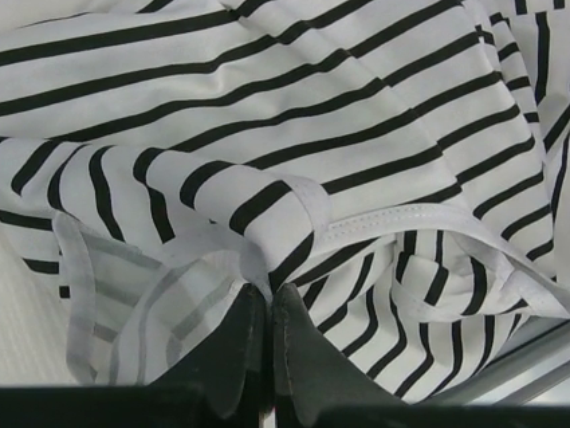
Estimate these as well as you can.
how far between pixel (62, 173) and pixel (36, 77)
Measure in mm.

roughly 46 mm

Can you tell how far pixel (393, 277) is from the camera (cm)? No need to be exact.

roughly 25 cm

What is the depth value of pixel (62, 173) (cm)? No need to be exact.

roughly 20 cm

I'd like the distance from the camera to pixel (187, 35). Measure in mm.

roughly 222 mm

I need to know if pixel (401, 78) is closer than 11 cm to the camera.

no

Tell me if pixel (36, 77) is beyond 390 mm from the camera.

no

